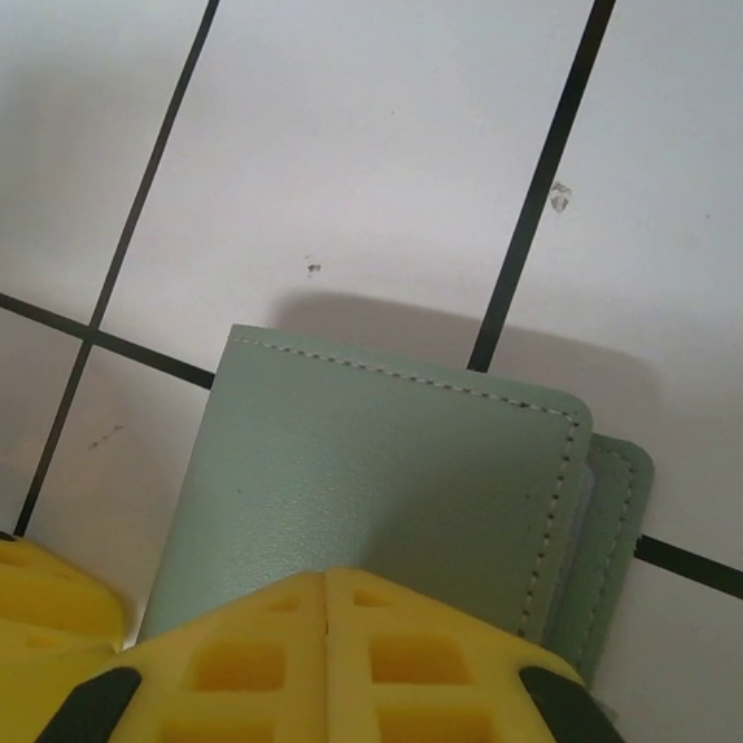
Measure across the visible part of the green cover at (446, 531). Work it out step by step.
Actual size ≈ 7.8 cm
Edges: (186, 479), (624, 568)
Size in the image = √((624 - 186)² + (568 - 479)²) = 447 px
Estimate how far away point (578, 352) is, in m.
0.11
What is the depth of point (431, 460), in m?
0.10
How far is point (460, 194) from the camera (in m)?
0.12
